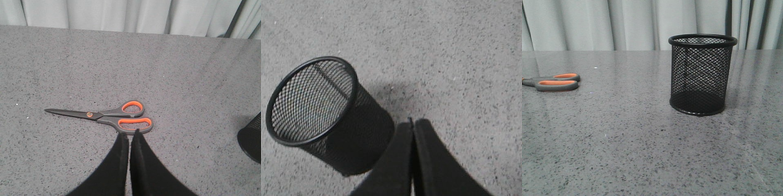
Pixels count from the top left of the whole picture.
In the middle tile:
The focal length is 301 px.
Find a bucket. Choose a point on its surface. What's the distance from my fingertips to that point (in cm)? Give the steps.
Where the fingertips would meet: pixel (416, 143), depth ≈ 11.7 cm
Bucket: pixel (323, 112), depth ≈ 33.5 cm
Ahead = object depth - fingertip depth = 33.5 - 11.7 = 21.8 cm
Right of the fingertips ≈ -10.2 cm
Down from the fingertips ≈ 2.4 cm
Straight-line distance = √(ahead² + right² + down²) = √(21.8² + (-10.2)² + 2.4²) = 24.2 cm
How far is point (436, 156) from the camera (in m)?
0.085
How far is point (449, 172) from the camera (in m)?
0.077
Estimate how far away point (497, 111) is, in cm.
30.2
